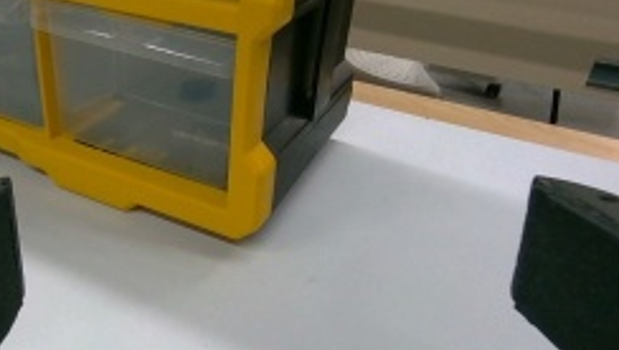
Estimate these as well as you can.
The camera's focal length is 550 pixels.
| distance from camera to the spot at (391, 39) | 58 inches |
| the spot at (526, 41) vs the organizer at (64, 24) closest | the organizer at (64, 24) |
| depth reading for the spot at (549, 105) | 79 inches |
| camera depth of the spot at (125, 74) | 10 inches |
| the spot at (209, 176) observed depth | 11 inches |
